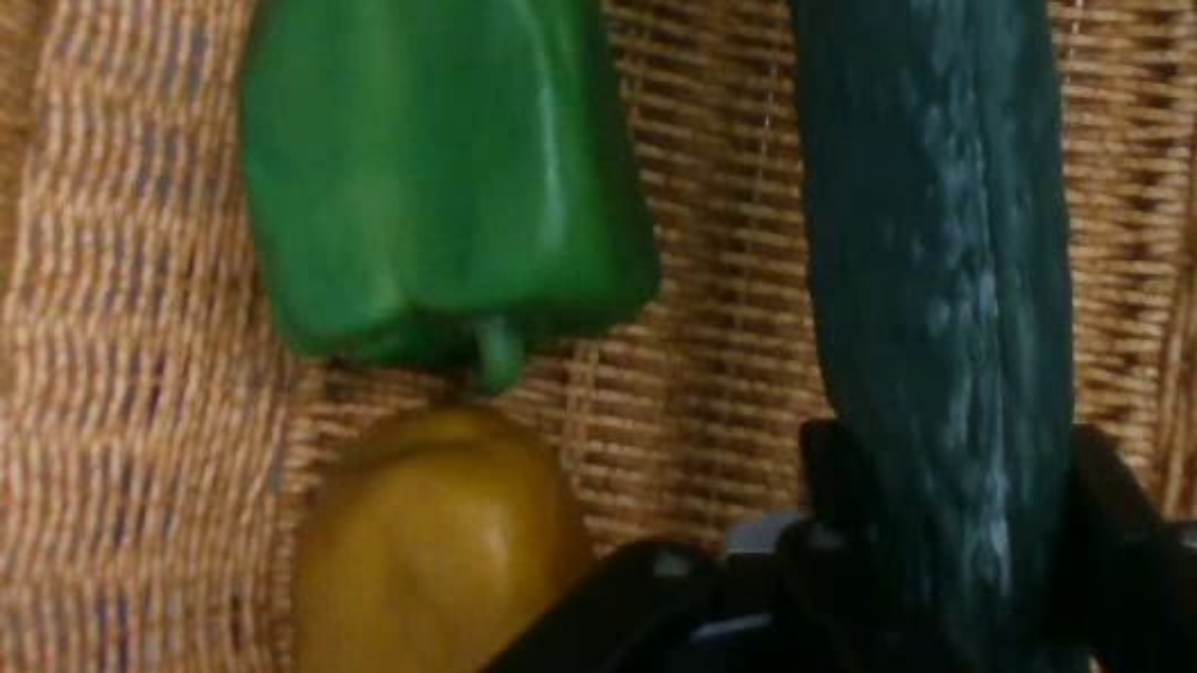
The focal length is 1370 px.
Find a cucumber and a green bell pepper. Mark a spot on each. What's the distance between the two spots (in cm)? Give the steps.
Cucumber: pixel (919, 141), depth ~ 15.2 cm
Green bell pepper: pixel (436, 141), depth ~ 22.6 cm
Difference across the image ~ 6.9 cm
Depth difference = 22.6 - 15.2 = 7.4 cm
Distance = sqrt(difference across the image**2 + depth difference**2) = sqrt(6.9**2 + 7.4**2) = 10.1 cm
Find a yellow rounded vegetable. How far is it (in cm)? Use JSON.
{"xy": [434, 578], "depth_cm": 23.2}
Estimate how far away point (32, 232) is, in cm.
25.9
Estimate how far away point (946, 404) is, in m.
0.151
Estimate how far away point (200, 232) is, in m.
0.283
